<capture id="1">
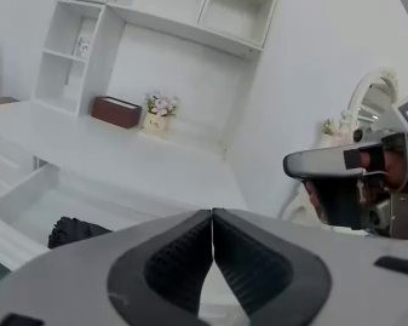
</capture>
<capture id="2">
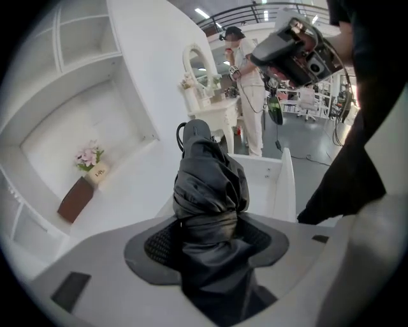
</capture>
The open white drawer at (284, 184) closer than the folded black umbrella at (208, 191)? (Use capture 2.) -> No.
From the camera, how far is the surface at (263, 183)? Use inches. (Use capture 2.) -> 11.1
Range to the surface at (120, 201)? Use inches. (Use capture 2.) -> 9.0
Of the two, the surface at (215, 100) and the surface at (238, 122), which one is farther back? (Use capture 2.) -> surface at (238, 122)
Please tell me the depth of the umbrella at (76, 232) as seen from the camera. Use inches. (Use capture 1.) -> 13.1
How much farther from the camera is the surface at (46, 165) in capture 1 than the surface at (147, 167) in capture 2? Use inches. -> 4.2
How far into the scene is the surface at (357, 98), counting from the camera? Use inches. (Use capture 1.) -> 35.9
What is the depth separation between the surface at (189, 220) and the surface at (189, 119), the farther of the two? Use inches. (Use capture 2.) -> 35.9
